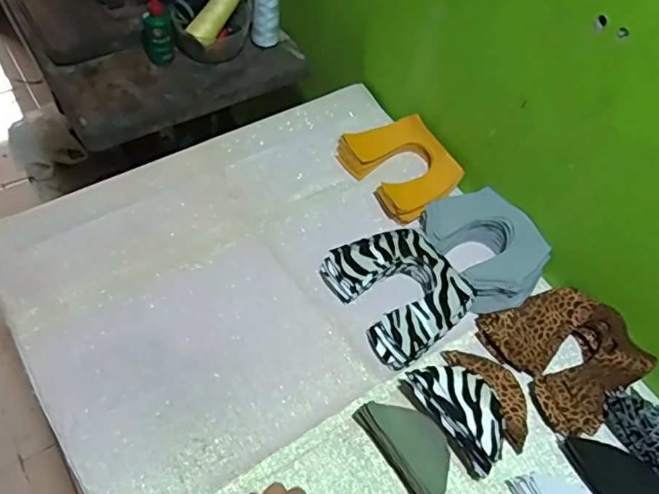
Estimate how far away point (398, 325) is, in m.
0.661
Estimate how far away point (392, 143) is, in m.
0.772
